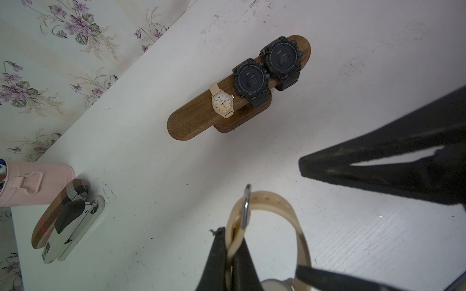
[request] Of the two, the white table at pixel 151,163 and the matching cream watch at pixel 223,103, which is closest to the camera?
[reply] The matching cream watch.
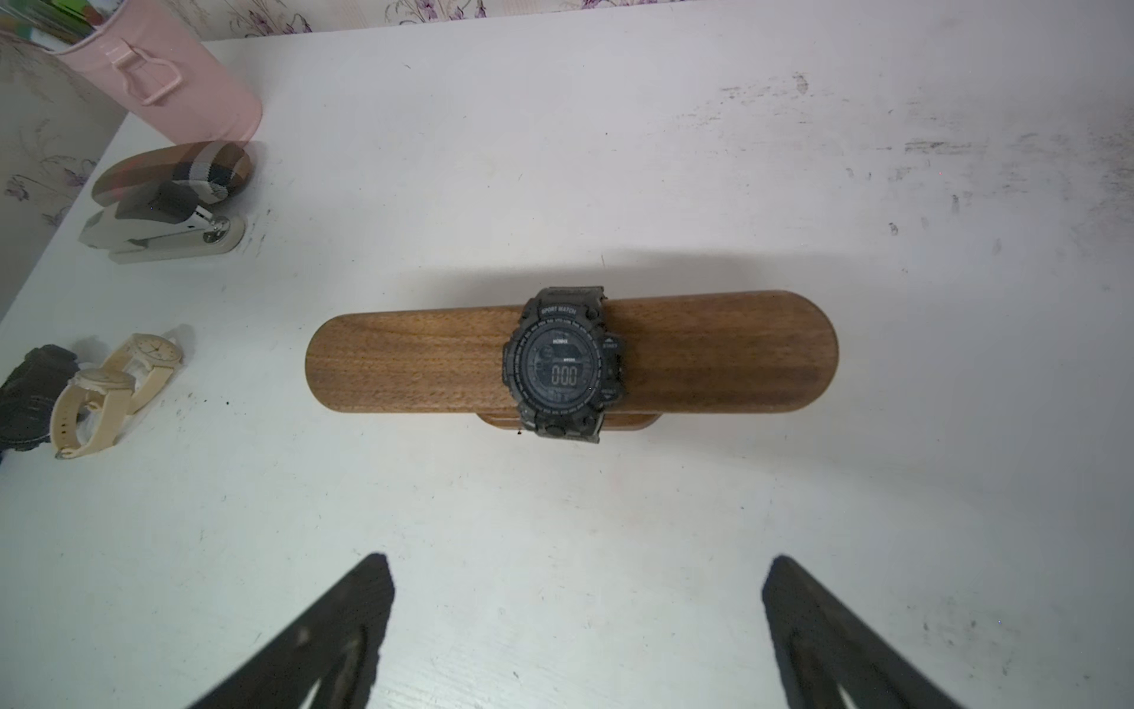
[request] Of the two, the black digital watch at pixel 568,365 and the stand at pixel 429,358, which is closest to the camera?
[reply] The black digital watch.
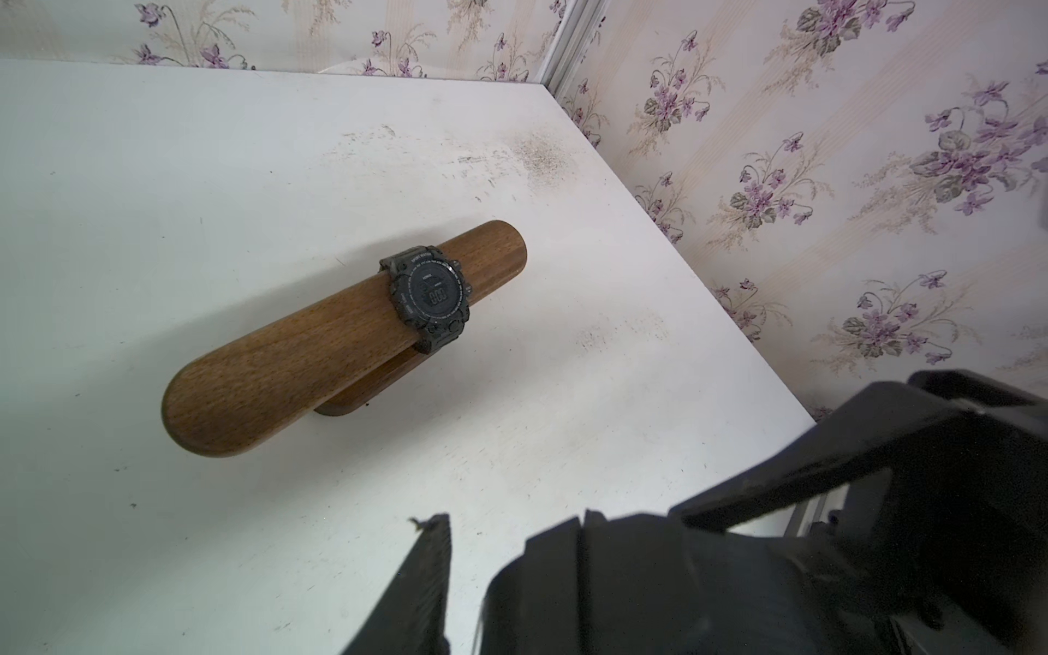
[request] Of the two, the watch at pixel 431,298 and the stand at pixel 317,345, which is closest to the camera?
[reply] The stand.
